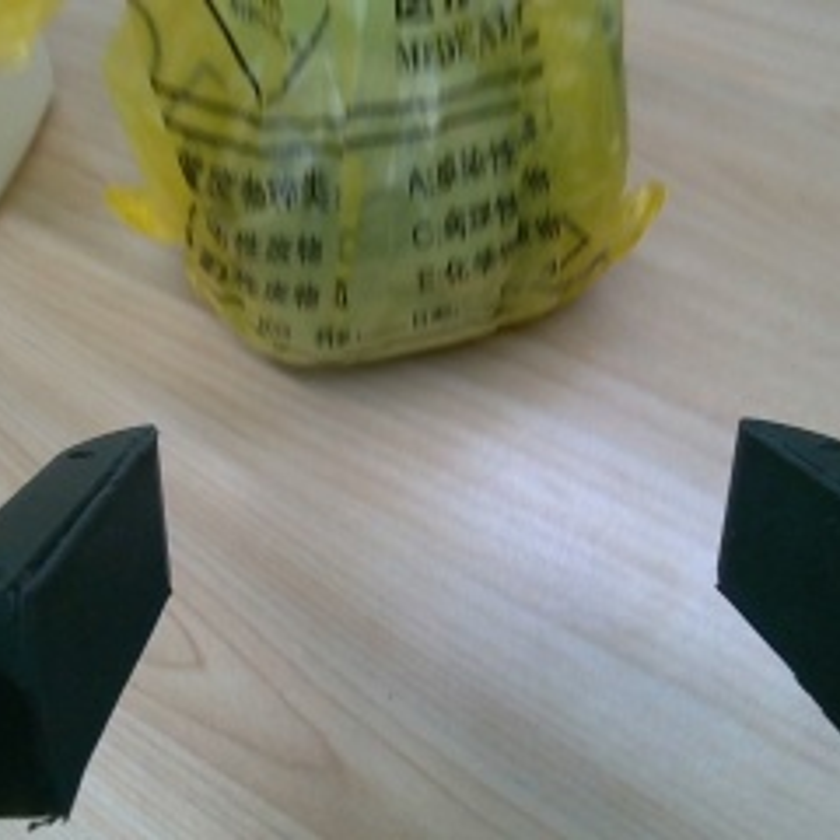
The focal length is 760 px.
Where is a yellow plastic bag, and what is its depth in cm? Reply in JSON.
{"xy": [383, 141], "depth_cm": 16.2}
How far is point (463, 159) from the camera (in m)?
0.17
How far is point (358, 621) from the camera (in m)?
0.18
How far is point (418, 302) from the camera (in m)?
0.19
